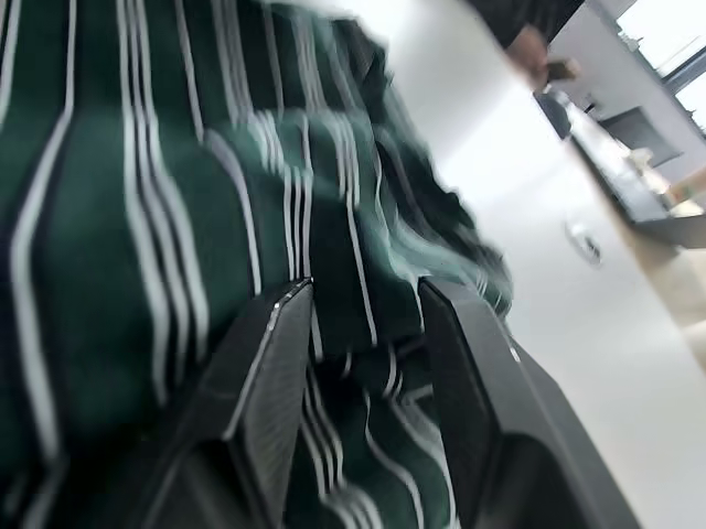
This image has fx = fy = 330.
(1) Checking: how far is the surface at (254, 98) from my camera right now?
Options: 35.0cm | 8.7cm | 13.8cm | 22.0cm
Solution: 13.8cm
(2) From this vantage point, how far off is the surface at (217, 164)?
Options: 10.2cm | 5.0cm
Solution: 10.2cm
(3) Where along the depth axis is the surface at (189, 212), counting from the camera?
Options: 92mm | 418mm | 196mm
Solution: 92mm
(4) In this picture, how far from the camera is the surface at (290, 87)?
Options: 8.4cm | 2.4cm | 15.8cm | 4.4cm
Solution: 15.8cm
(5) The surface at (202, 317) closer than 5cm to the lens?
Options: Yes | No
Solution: No
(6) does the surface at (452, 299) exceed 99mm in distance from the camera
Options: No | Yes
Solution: No
